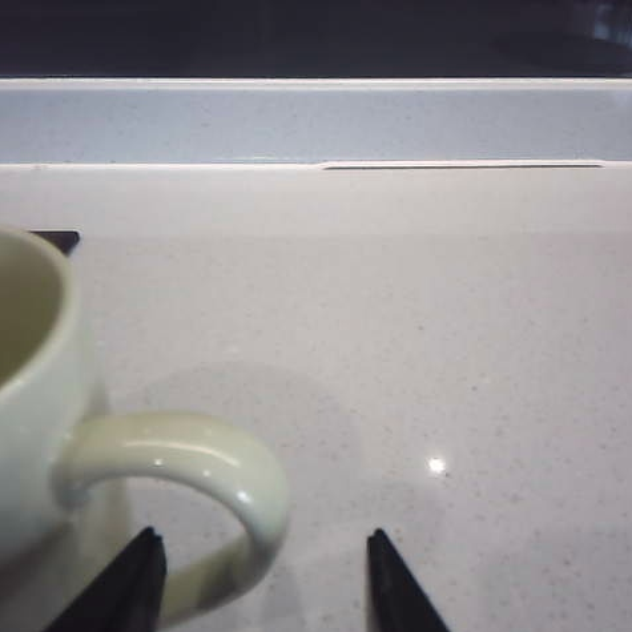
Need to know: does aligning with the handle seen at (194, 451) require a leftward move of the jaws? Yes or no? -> Yes.
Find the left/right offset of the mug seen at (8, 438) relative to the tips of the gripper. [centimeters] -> Left by 4 centimeters.
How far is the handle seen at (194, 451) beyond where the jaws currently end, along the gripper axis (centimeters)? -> 1 centimeter.
